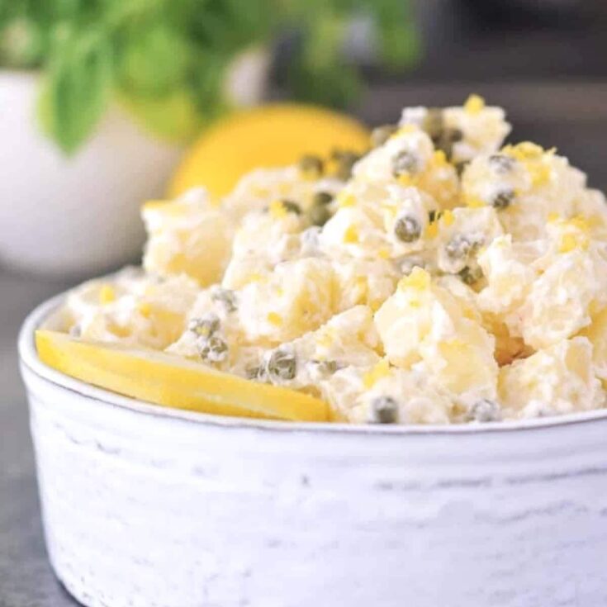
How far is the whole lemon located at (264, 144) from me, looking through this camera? 63.7cm
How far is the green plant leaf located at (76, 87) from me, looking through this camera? 62.5cm
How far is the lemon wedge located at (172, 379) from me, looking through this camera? 38.9cm
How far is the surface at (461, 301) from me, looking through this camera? 39.7cm
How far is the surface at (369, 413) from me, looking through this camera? 38.1cm
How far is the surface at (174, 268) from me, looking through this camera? 43.8cm
